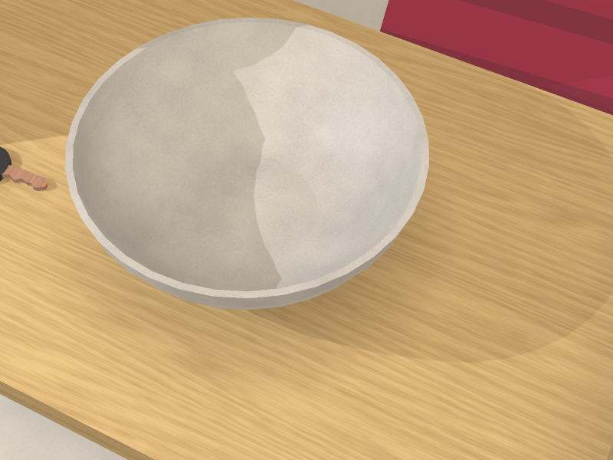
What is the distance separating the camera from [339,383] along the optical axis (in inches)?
15.80

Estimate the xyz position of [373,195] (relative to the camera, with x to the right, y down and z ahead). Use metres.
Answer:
(0.029, -0.015, 0.437)

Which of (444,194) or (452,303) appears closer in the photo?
(452,303)

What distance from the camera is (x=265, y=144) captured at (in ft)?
1.53

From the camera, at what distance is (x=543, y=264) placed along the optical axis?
436 millimetres

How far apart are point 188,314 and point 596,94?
0.814 ft

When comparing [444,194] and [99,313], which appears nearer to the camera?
[99,313]

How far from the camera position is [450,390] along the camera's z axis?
40.0 centimetres

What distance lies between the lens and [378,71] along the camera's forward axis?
43.7cm

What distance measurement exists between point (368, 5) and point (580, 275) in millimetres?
207

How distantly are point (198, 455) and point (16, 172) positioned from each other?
0.538 ft

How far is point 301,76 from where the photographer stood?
46.2cm

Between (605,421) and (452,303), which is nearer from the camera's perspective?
(605,421)

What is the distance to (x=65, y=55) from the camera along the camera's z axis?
50.5 centimetres

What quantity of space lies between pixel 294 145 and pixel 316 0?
0.416ft

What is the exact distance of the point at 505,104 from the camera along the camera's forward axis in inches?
19.31

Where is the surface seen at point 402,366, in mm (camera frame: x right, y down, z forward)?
(39, 56, 406)
